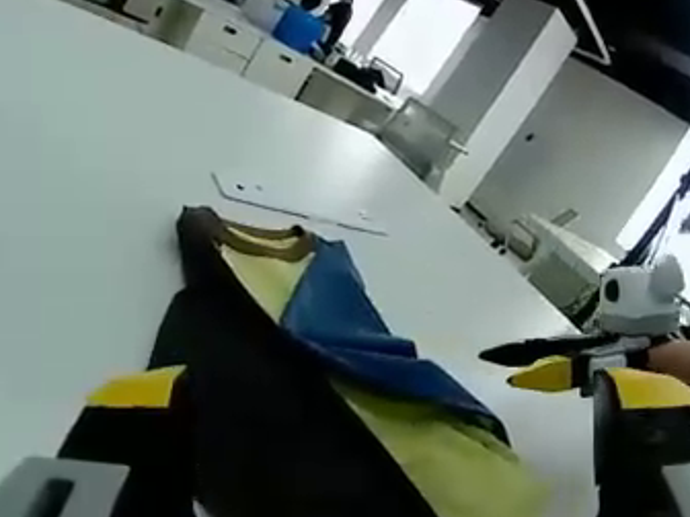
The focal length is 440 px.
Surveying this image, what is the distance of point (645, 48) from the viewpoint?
3.24 meters

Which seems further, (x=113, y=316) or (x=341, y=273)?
(x=341, y=273)

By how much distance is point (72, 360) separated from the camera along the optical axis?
0.21 m

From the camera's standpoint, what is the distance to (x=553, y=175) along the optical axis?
459.8 cm

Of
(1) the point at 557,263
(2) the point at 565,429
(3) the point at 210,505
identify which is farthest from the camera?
(1) the point at 557,263

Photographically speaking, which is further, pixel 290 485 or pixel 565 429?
pixel 565 429

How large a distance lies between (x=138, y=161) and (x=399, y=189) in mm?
638

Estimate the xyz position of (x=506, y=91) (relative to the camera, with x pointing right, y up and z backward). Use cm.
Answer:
(164.1, 168.7, -396.4)

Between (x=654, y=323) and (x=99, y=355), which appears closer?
(x=99, y=355)

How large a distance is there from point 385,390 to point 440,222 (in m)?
0.66

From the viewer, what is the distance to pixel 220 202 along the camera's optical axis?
459 mm

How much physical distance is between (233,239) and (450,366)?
0.26 meters

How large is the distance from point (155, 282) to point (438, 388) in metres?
0.23

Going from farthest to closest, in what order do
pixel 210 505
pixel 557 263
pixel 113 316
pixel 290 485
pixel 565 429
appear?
pixel 557 263
pixel 565 429
pixel 113 316
pixel 290 485
pixel 210 505

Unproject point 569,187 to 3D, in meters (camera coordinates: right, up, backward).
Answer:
(2.594, 0.763, -4.481)

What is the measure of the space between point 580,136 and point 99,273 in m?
5.27

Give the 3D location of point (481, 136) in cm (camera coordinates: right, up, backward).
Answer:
(141.5, 125.3, -420.8)

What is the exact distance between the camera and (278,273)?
0.41 metres

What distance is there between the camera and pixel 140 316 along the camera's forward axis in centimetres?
26.9

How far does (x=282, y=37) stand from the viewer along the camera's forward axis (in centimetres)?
239.6

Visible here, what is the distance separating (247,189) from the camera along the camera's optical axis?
518 millimetres

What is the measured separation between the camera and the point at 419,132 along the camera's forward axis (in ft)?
9.66

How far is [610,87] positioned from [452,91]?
80.24 inches
